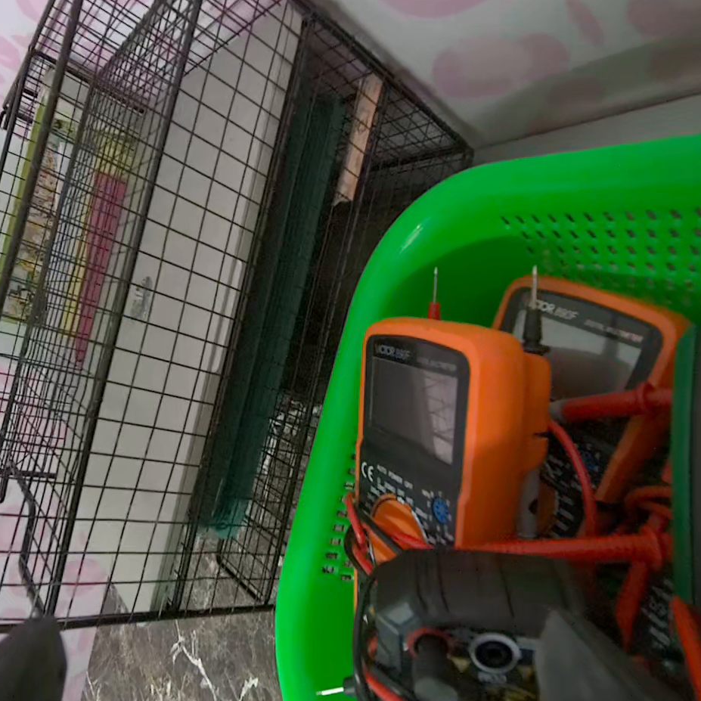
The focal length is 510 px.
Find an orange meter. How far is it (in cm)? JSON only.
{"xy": [454, 389], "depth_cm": 18.8}
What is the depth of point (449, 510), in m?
0.189
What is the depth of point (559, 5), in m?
0.237
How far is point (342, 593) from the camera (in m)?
0.272
